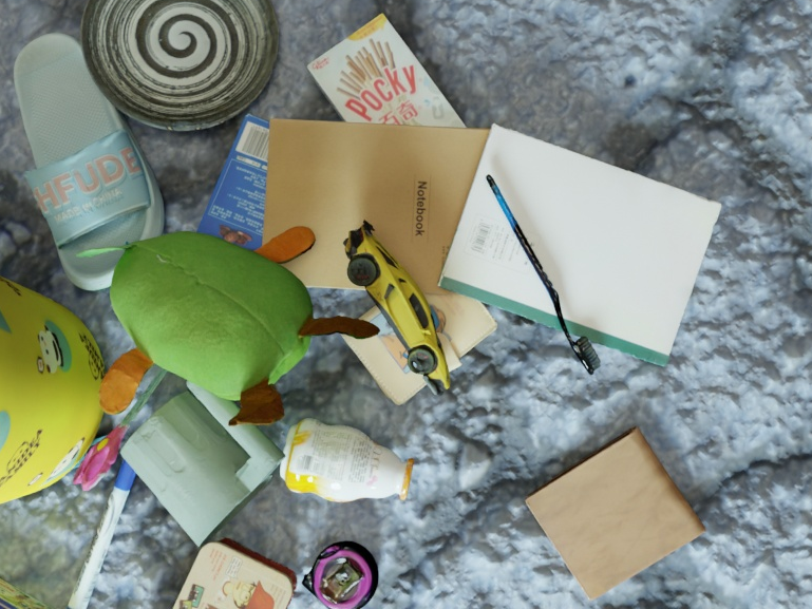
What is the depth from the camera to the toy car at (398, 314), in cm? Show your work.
Edge pixels: (349, 230), (450, 385)
Real span parallel to the image plane ~ 15.2 cm
Apparent span = sqrt((450 - 349)**2 + (385 - 230)**2) = 185 px
Focal length ~ 970 px
Distance = focal length * real span / apparent span = 970 * 15.2 / 185 = 79.7 cm
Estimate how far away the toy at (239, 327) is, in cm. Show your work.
Edge pixels: (122, 325), (375, 327)
Real span parallel to the image plane ~ 20.3 cm
Apparent span = sqrt((375 - 122)**2 + (327 - 325)**2) = 253 px
Distance = focal length * real span / apparent span = 970 * 20.3 / 253 = 77.8 cm
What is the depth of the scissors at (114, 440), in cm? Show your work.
Edge pixels: (163, 370), (79, 487)
Real span parallel to the image plane ~ 12.5 cm
Apparent span = sqrt((163 - 79)**2 + (487 - 370)**2) = 144 px
Distance = focal length * real span / apparent span = 970 * 12.5 / 144 = 84.2 cm
